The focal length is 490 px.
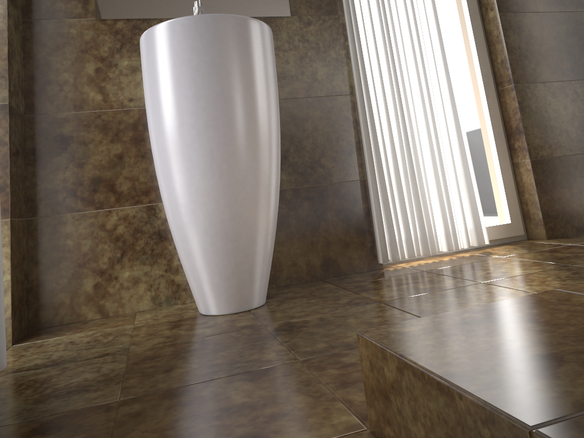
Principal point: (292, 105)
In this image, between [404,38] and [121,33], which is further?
[404,38]

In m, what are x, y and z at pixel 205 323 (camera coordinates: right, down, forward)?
(-0.24, 0.61, 1.39)

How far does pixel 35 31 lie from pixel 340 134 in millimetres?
1226

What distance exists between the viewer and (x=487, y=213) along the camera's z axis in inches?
181

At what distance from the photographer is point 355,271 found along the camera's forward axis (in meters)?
1.92

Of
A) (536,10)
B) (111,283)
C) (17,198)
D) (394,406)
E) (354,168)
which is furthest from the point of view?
(536,10)

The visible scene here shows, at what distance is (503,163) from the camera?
232 cm

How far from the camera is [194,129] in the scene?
4.80 ft

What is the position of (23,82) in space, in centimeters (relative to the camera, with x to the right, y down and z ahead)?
(-95, -8, 174)

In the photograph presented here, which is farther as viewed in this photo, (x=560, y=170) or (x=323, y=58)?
(x=560, y=170)

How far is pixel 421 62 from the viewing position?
85.0 inches

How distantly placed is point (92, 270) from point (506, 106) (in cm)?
193

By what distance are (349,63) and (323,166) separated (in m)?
0.46

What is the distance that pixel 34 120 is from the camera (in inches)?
68.3

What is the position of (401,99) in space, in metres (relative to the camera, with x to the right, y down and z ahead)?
(0.46, -0.03, 2.08)

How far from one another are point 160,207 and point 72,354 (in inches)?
24.1

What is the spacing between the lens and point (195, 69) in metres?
1.48

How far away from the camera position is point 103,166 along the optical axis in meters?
1.76

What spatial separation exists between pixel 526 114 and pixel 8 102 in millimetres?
2115

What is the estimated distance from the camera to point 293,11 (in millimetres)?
2093

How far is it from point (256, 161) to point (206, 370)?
638 mm

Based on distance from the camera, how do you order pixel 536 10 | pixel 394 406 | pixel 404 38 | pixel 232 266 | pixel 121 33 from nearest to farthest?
pixel 394 406
pixel 232 266
pixel 121 33
pixel 404 38
pixel 536 10

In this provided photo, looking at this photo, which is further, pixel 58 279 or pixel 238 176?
pixel 58 279
